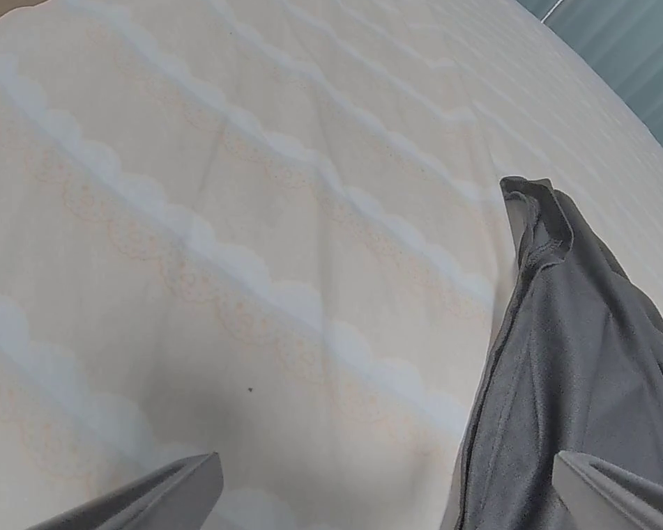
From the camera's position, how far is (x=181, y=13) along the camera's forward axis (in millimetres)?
216

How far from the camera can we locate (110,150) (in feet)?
0.507

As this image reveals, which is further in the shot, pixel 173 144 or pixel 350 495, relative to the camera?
pixel 173 144

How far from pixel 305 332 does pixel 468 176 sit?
6.99 inches

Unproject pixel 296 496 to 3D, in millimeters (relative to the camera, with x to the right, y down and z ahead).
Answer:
(-14, 82, 115)

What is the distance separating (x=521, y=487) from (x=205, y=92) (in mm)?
265

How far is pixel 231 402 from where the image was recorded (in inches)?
4.90

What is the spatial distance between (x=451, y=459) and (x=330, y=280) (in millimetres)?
98

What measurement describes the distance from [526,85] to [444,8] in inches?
6.97

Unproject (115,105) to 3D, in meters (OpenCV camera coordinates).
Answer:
(-0.112, -0.081, 0.166)

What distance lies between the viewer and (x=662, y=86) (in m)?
0.979

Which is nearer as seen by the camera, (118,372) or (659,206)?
(118,372)

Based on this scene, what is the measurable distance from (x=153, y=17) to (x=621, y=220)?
49.5cm

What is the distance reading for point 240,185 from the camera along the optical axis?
0.172 m

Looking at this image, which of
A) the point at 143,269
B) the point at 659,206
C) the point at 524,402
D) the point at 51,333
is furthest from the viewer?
the point at 659,206

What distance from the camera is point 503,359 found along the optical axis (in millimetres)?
166

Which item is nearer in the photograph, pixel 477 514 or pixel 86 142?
pixel 477 514

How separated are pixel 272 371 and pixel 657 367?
0.990ft

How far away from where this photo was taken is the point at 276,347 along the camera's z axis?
141mm

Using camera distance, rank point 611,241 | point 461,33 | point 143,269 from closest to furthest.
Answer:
1. point 143,269
2. point 611,241
3. point 461,33

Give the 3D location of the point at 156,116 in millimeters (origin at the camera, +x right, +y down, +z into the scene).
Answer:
(-91, -76, 174)

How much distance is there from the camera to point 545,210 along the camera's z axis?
0.787ft

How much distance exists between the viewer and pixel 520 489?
137 mm
